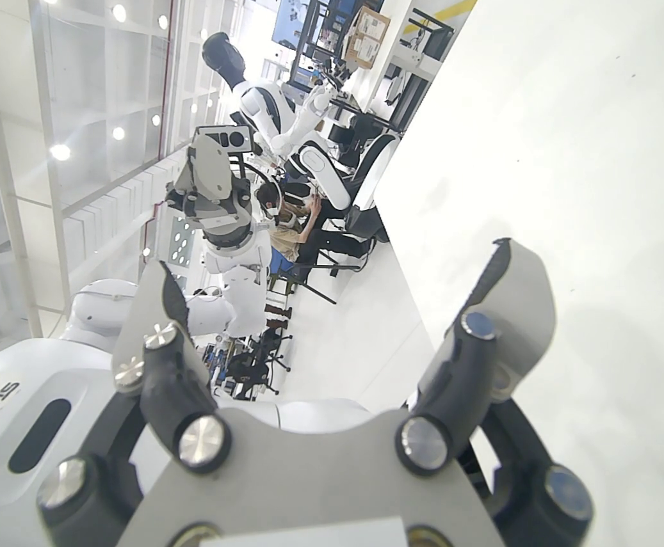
depth to the spot at (271, 7): 3.74m
the spot at (29, 61) to the spot at (12, 129) straight line: 0.67m
the spot at (3, 150) camera range: 2.62m
